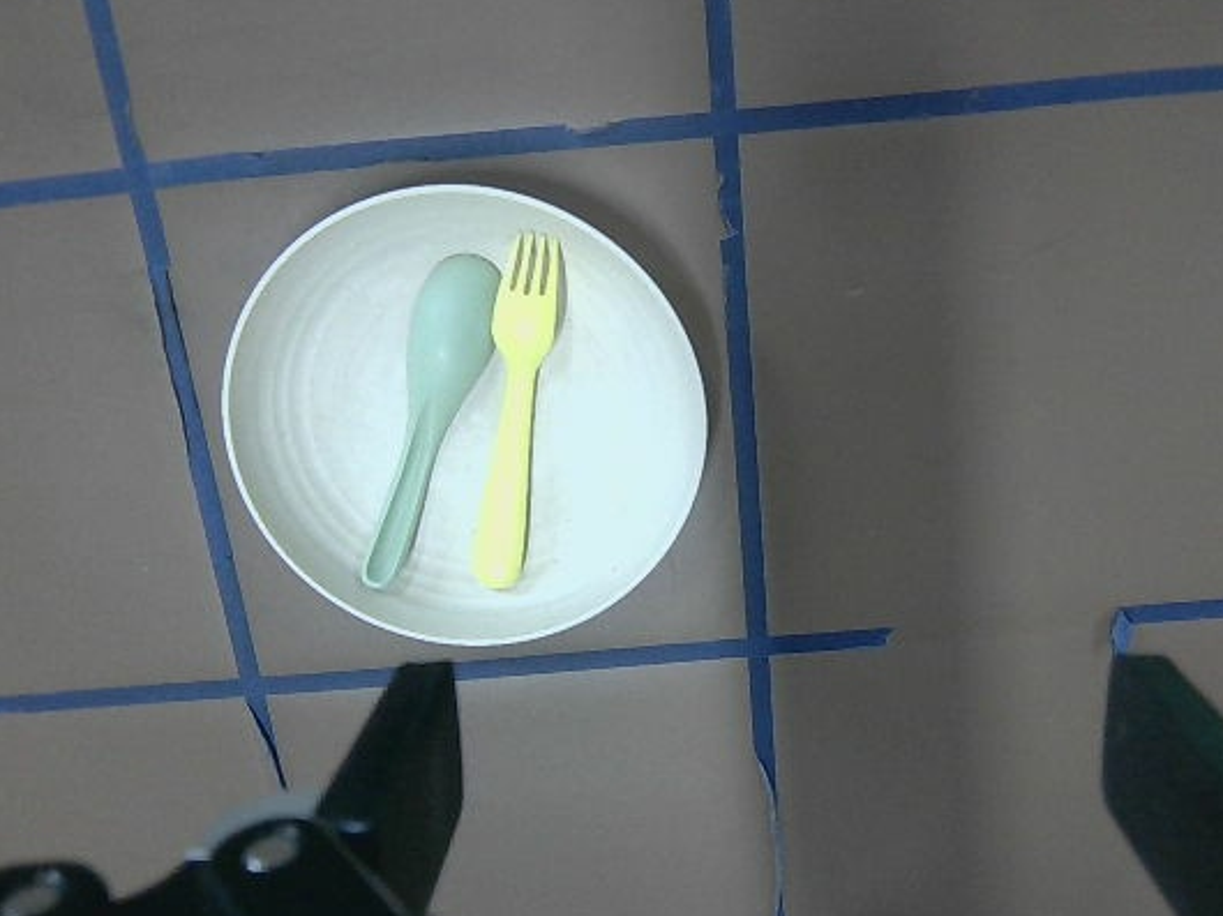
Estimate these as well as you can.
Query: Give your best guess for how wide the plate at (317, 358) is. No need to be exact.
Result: 20 cm
